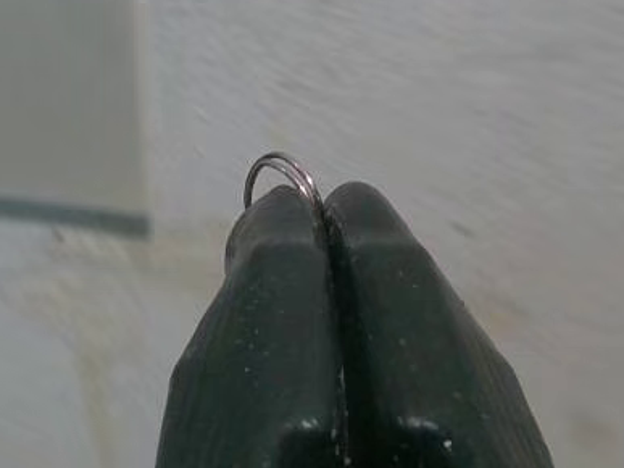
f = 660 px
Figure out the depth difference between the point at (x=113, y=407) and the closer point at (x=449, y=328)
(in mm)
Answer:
194 mm
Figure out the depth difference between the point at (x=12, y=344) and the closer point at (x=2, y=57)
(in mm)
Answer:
69 mm
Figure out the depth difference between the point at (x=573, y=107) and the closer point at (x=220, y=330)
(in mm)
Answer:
109 mm
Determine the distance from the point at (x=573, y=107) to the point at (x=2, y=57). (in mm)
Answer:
161 mm
